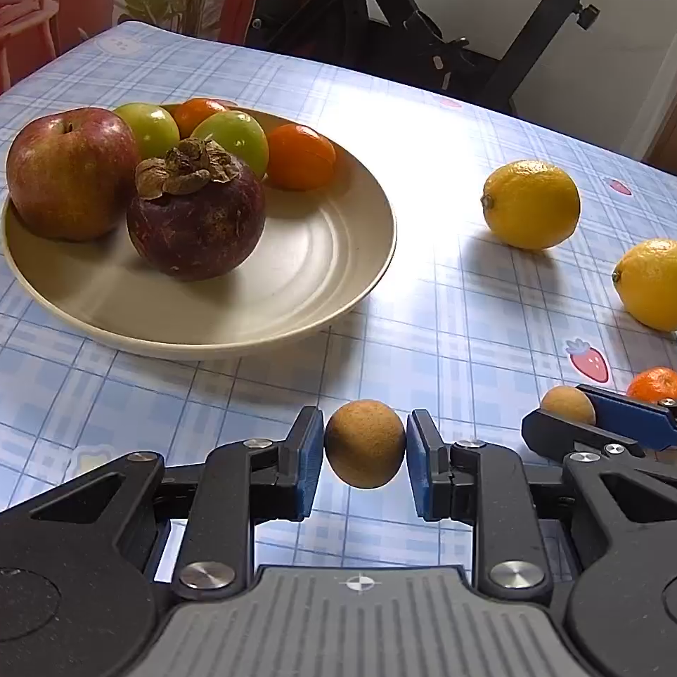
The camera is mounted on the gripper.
Estimate the distance that separates the small brown longan at pixel (364,442) and the mangosteen at pixel (195,217). 10.9 cm
quick check: the red apple or the small brown longan closer to cam? The small brown longan
I'm curious how wide the mangosteen is. 5.9 cm
Give the depth of the mangosteen relative to the camera. 19.3 cm
